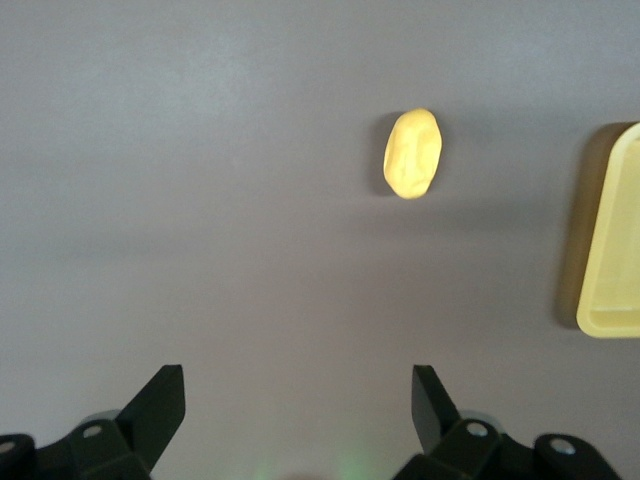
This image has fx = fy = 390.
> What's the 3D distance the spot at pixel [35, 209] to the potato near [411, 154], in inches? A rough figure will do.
18 in.
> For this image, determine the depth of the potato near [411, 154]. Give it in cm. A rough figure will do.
38 cm.
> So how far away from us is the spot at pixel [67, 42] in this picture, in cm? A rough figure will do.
40 cm.
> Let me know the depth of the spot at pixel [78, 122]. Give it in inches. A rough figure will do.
17 in.
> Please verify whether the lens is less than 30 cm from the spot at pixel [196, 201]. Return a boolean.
False
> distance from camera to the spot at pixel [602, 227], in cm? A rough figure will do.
43 cm.
